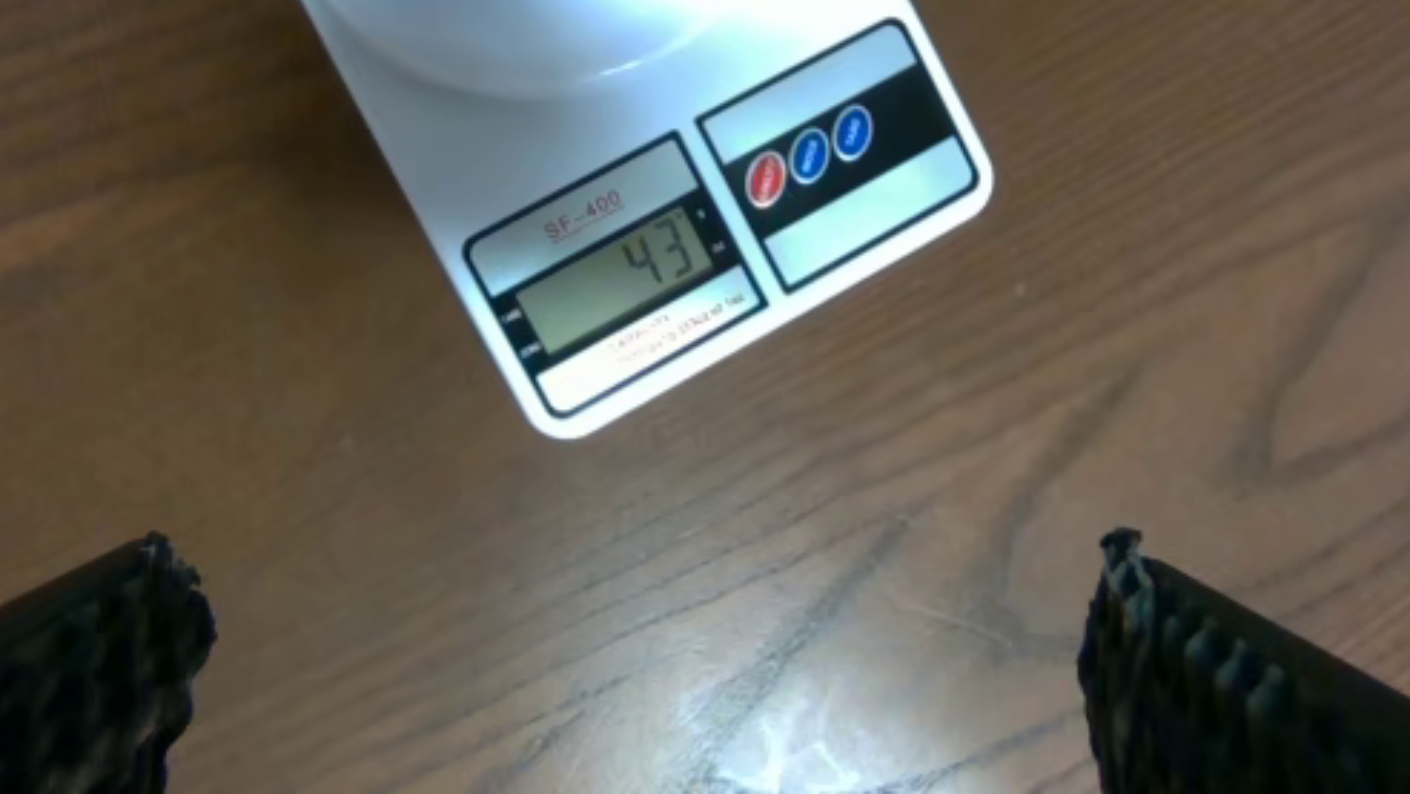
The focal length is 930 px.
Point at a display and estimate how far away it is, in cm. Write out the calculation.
Position in the image: (654, 262)
Endpoints: (532, 322), (698, 238)
Span in the image = sqrt((698 - 532)**2 + (322 - 238)**2) = 186 px
Actual span ~ 5.1 cm
Depth = focal length * actual span / span in the image = 930 * 5.1 / 186 = 25.5 cm
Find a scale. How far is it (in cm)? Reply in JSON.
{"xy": [674, 133], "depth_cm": 25.9}
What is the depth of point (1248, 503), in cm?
28.1
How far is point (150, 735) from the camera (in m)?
0.09
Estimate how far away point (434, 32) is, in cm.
23.8
